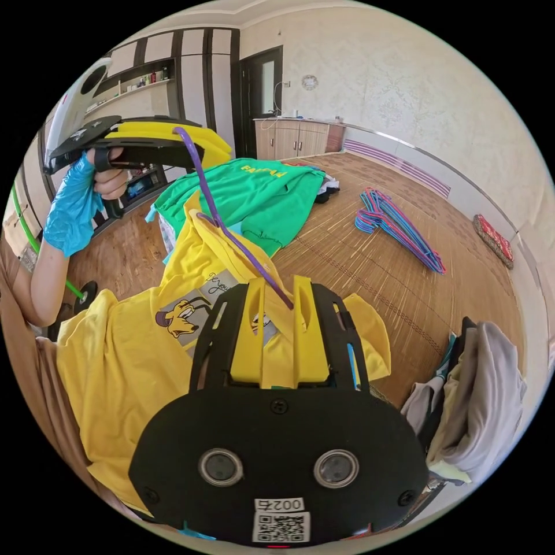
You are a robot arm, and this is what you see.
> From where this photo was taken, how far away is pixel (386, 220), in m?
0.566 metres
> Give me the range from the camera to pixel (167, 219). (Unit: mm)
644 millimetres
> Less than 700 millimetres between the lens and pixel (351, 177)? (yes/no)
no
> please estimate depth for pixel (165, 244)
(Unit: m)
1.005 metres
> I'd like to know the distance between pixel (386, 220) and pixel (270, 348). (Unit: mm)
659 millimetres
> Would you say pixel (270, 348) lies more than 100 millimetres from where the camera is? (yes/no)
yes
